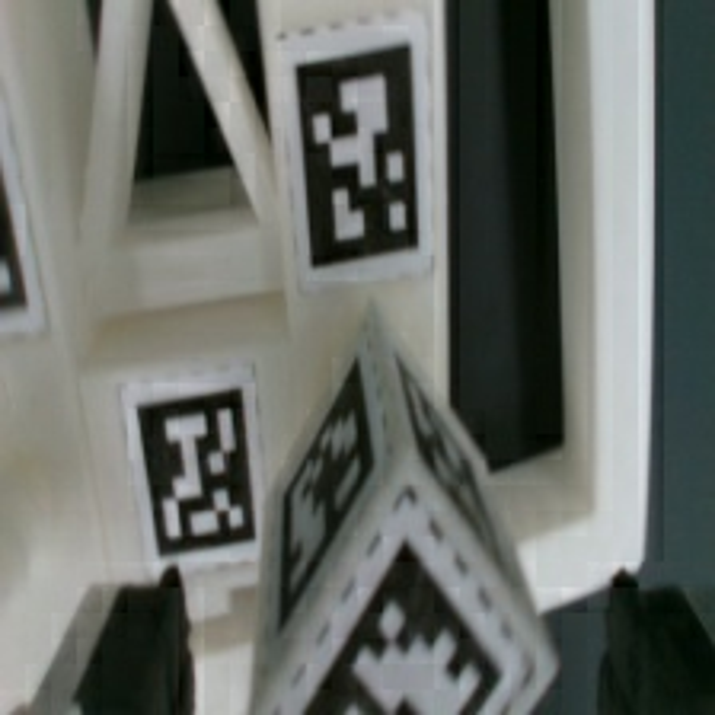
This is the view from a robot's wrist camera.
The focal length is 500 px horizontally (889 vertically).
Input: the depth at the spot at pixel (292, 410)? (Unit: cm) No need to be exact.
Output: 11
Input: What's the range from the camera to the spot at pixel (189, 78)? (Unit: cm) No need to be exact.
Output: 18
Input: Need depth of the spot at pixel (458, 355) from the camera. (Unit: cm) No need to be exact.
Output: 21
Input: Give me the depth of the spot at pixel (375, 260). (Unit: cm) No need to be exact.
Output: 10
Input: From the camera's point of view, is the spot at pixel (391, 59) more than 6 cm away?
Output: yes
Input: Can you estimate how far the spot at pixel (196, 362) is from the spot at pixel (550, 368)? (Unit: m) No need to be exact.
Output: 0.15
